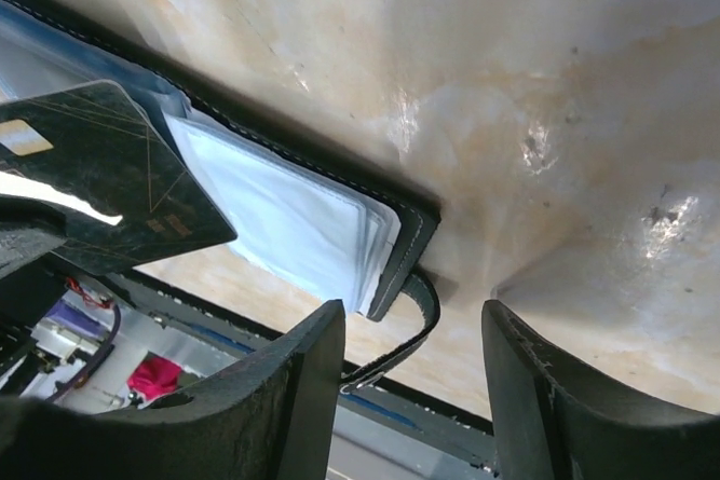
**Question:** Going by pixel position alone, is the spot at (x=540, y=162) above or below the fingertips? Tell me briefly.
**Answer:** In the picture, the spot at (x=540, y=162) is above the fingertips.

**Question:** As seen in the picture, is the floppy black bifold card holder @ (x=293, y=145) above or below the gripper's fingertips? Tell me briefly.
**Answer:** In the picture, the floppy black bifold card holder @ (x=293, y=145) is above the gripper's fingertips.

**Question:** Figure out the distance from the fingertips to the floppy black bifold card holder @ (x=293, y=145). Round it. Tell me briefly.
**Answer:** Something like 6 centimeters.

